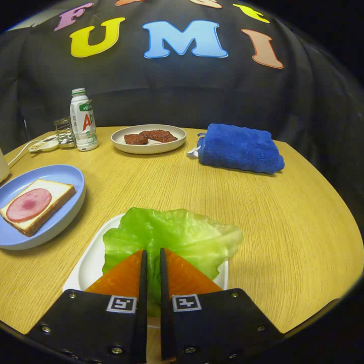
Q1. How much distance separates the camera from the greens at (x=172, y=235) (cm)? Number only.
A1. 15.7

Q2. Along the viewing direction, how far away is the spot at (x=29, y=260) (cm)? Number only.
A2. 10.6

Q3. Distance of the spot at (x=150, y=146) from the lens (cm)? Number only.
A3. 34.3

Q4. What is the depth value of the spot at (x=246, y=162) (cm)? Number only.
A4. 31.4

